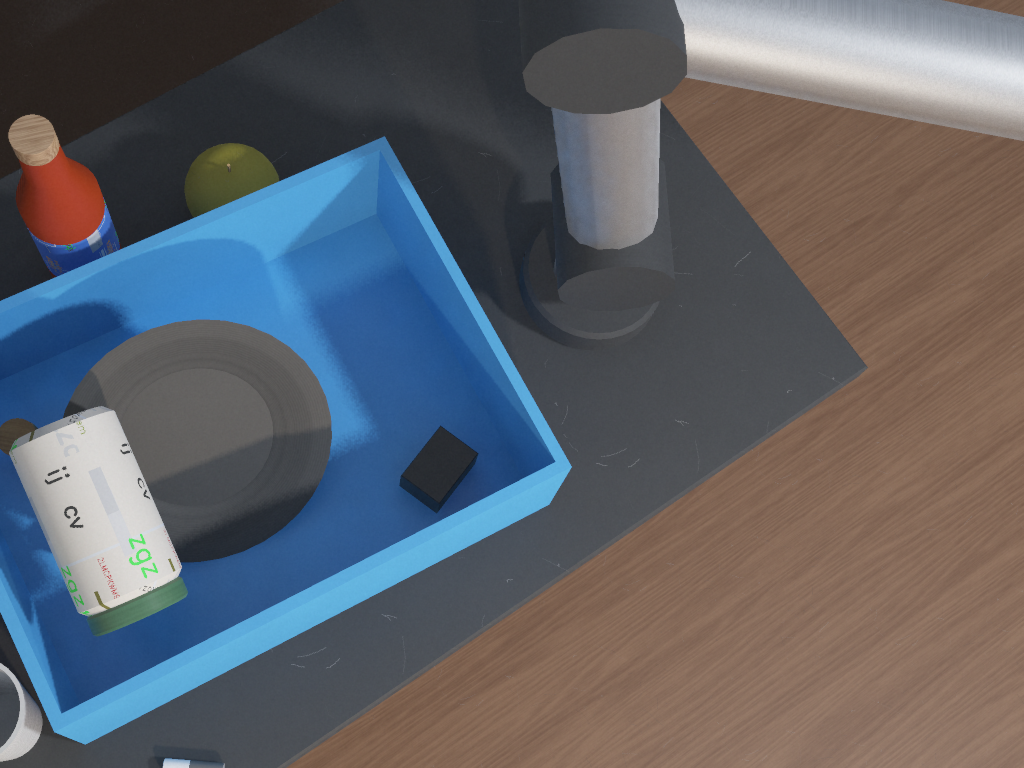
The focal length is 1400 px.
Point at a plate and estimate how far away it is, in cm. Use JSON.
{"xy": [216, 430], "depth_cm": 106.1}
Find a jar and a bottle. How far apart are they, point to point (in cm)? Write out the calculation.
Jar: pixel (99, 519), depth ≈ 94.0 cm
Bottle: pixel (59, 200), depth ≈ 99.9 cm
Offset across the image ≈ 22.6 cm
Depth offset = 99.9 − 94.0 = 5.9 cm
Total distance = √(offset across the image² + depth offset²) = √(22.6² + 5.9²) = 23.4 cm
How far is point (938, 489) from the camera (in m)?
2.138
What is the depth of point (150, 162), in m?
1.197
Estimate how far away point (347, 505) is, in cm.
112.1
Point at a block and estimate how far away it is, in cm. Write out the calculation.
Position in the image: (438, 469)
Edges: (416, 498), (460, 440)
Apparent size = √((460 − 416)² + (498 − 440)²) = 73 px
True size ≈ 5.8 cm
Distance from the camera = focal length × true size / apparent size = 1400 × 5.8 / 73 = 111.2 cm
